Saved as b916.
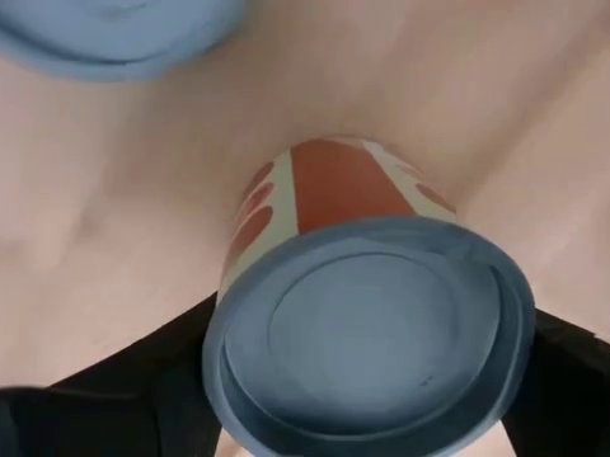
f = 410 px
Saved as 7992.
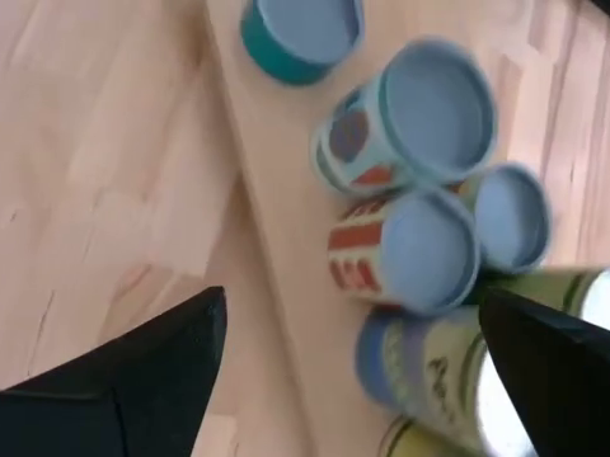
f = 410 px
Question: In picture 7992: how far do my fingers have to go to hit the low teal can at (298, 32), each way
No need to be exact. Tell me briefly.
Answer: 1 inch left, 3 inches up and 6 inches forward to get there.

